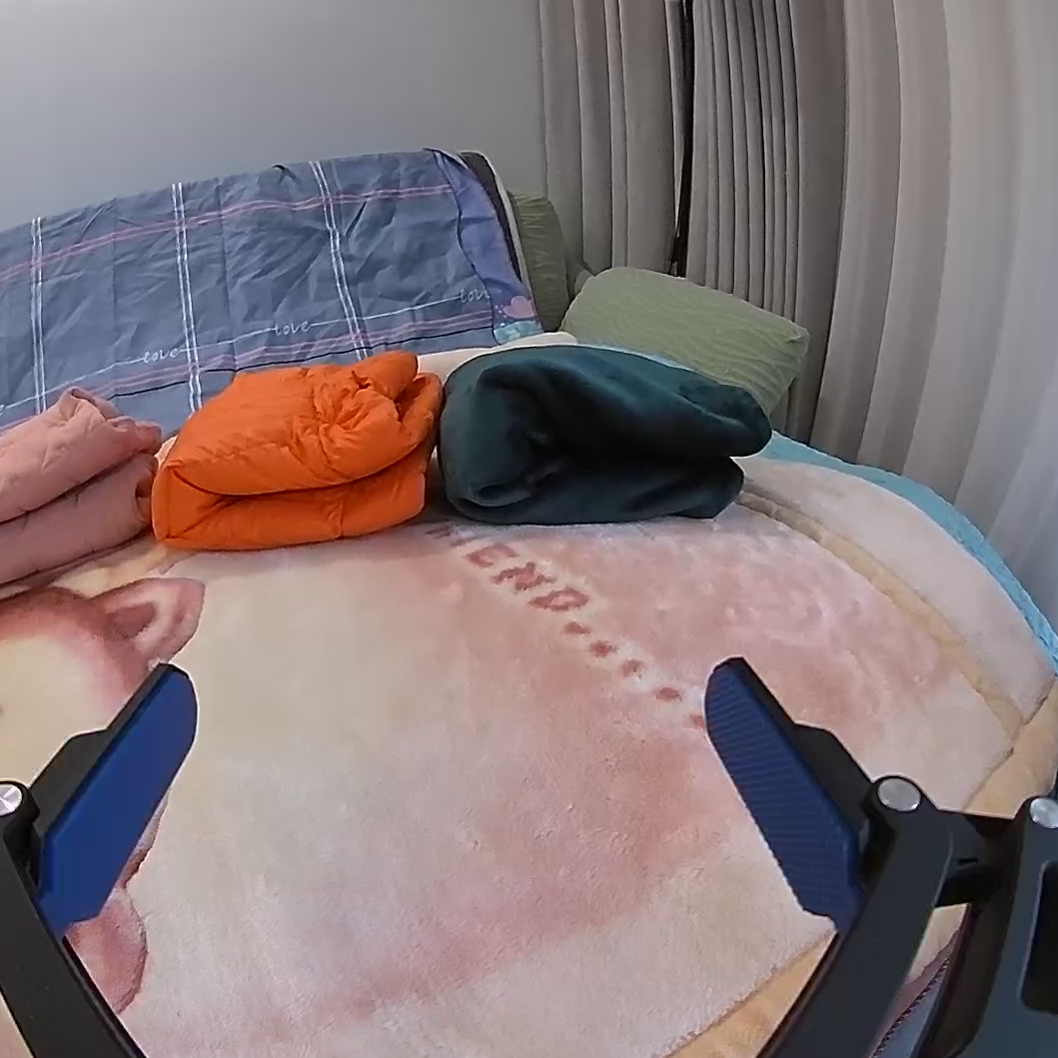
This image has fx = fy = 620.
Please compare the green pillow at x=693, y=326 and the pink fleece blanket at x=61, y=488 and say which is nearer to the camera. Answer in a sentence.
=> Comparing the green pillow at x=693, y=326 with the pink fleece blanket at x=61, y=488, the nearer to the camera is the pink fleece blanket.
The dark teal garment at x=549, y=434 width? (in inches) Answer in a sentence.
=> Width-wise, the dark teal garment at x=549, y=434 comes in at 5.0 in.
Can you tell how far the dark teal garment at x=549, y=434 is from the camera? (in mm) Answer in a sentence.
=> In camera coordinates, the dark teal garment at x=549, y=434 has a depth of 434 mm.
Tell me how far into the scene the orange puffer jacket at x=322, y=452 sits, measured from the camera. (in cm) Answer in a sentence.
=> Relative to the camera, the orange puffer jacket at x=322, y=452 sits at a depth of 41.7 cm.
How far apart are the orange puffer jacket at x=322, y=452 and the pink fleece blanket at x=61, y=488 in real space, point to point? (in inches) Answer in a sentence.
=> In the real scene, the orange puffer jacket at x=322, y=452 and the pink fleece blanket at x=61, y=488 are separated by 9.0 in, point to point.
